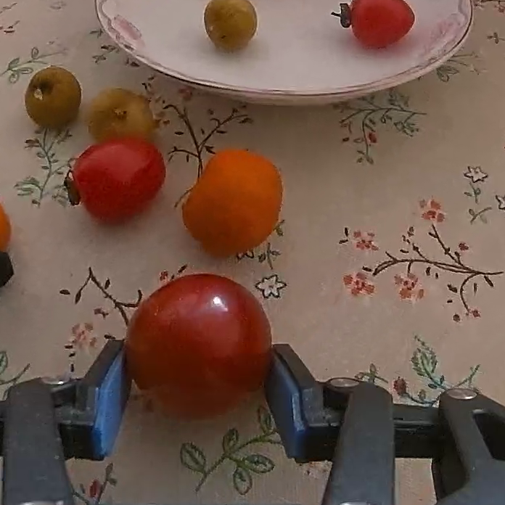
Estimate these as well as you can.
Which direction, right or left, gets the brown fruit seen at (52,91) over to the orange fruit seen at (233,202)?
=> right
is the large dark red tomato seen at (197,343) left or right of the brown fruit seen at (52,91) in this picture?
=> right
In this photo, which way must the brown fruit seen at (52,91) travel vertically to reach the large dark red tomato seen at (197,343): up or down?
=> down
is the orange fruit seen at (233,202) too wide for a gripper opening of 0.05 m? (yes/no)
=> no
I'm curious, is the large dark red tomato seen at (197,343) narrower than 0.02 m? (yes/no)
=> no
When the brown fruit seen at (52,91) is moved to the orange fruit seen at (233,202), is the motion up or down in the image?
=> down
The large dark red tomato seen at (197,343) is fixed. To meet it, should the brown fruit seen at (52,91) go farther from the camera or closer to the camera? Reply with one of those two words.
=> closer
